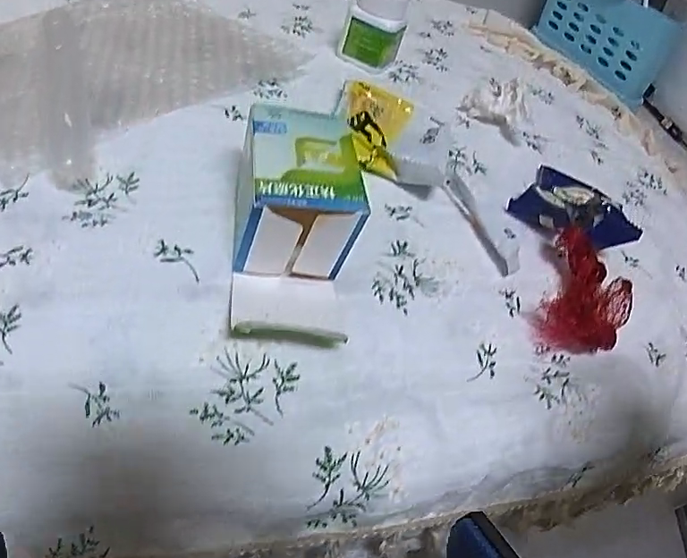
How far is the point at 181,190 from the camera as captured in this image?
276 mm

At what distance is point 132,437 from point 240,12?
39.3 centimetres

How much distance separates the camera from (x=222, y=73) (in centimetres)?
36.2

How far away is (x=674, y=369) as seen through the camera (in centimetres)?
30.7

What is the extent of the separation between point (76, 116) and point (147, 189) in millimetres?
83

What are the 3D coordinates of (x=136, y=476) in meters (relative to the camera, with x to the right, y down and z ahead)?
(-0.073, 0.070, 0.178)

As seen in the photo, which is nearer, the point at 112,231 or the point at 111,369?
the point at 111,369

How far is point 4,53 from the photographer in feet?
1.09

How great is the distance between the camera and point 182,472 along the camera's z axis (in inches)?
7.28

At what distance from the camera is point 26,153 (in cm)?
26.7

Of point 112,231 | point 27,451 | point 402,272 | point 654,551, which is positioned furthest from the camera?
point 654,551

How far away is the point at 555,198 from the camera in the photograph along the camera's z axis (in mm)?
334

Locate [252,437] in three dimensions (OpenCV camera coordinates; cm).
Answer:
(-3.4, 6.0, 20.2)

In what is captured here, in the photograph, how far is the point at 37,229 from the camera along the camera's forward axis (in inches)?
9.28

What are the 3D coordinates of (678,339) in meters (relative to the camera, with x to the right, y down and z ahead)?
(0.235, 0.029, 0.330)

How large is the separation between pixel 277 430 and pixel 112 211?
5.43 inches

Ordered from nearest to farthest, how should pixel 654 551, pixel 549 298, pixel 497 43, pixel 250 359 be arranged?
pixel 250 359, pixel 549 298, pixel 497 43, pixel 654 551

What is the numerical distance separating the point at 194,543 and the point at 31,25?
1.347 feet

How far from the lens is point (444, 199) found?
0.33 metres

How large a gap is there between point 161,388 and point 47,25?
344 mm

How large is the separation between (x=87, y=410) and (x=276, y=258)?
0.10 metres

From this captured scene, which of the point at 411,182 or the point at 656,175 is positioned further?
the point at 656,175

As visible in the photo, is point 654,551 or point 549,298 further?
point 654,551
